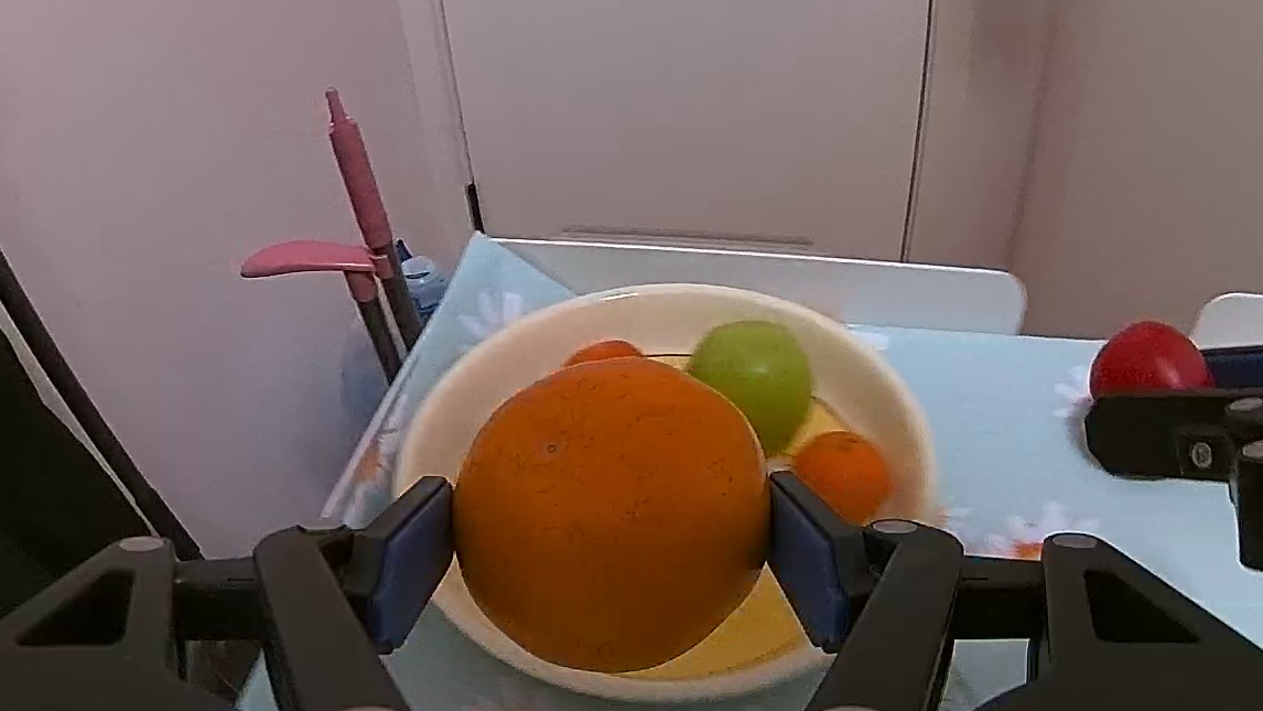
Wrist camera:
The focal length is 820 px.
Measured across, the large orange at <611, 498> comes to 53 millimetres.
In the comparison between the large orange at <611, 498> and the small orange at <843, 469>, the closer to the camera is the large orange.
